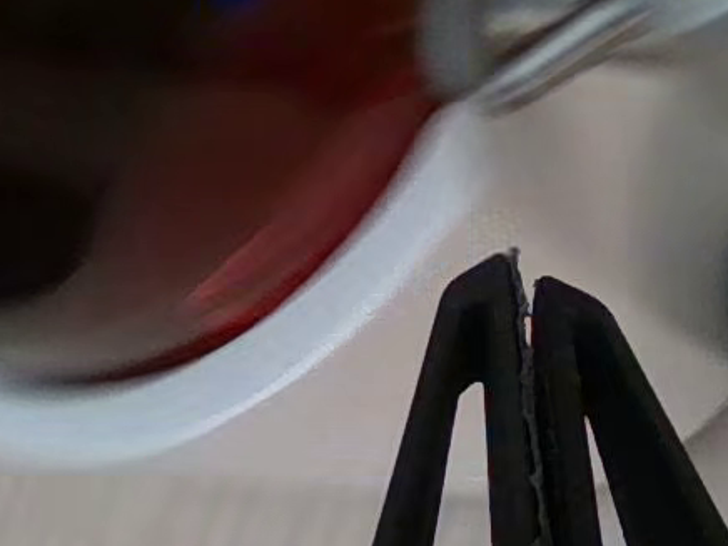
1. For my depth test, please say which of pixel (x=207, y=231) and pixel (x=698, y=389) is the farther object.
Pixel (x=698, y=389).
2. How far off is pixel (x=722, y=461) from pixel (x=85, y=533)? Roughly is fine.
30 centimeters.
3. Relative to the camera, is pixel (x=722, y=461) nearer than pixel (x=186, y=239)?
No.
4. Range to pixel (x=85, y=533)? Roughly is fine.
52 centimeters.
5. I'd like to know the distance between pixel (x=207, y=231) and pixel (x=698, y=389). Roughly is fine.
22 centimeters.
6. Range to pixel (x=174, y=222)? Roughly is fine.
18 centimeters.
